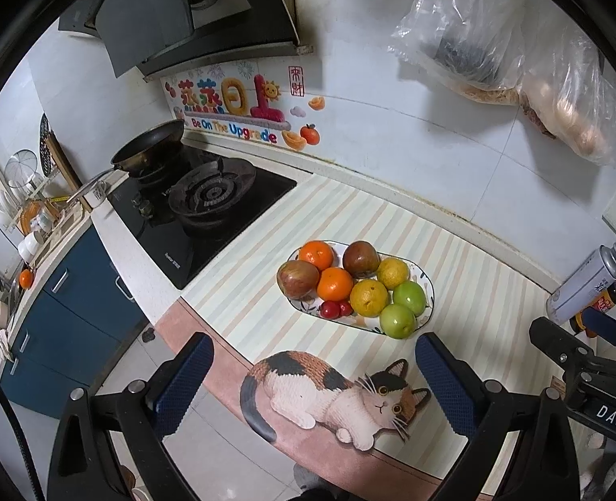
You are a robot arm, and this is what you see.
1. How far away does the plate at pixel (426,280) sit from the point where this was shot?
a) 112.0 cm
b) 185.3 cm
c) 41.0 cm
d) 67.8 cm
c) 41.0 cm
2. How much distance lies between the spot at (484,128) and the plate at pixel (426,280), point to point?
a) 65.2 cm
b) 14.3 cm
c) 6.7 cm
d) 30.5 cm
d) 30.5 cm
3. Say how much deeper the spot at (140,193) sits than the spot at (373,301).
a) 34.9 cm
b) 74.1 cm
a) 34.9 cm
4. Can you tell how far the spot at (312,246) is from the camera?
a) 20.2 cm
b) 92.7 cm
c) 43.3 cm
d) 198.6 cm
c) 43.3 cm
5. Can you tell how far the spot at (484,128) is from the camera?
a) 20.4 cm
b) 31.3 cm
b) 31.3 cm
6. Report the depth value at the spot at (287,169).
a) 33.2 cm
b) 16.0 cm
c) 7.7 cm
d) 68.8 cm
d) 68.8 cm
